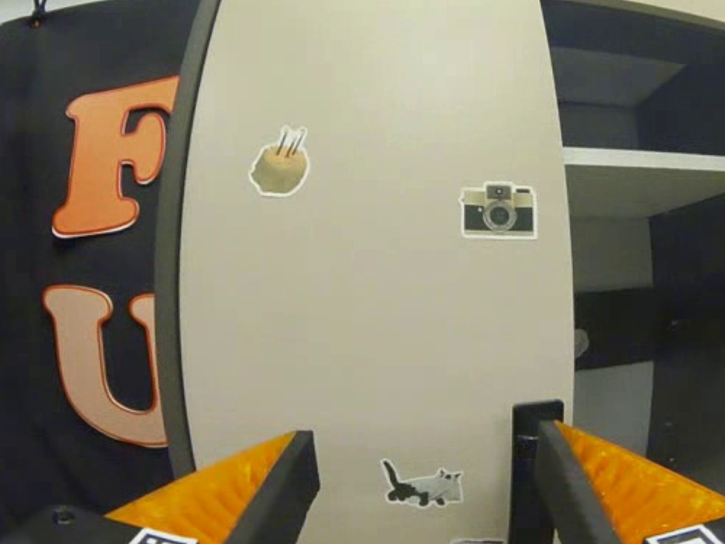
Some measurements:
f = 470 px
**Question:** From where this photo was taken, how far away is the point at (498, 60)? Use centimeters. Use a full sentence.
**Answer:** In camera coordinates, the point at (498, 60) has a depth of 28.5 cm.

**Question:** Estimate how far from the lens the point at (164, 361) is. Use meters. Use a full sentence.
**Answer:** Seen from the camera, the point at (164, 361) lies at a depth of 0.288 m.

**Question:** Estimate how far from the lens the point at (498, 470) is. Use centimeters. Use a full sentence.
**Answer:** In camera coordinates, the point at (498, 470) has a depth of 27.7 cm.

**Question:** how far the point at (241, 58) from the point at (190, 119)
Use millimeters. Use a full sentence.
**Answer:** In the real scene, the point at (241, 58) and the point at (190, 119) are separated by 63 mm, point to point.

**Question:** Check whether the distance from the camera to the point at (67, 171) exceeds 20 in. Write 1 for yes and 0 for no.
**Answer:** 1

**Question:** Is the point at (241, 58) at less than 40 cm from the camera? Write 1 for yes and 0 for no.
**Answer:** 1

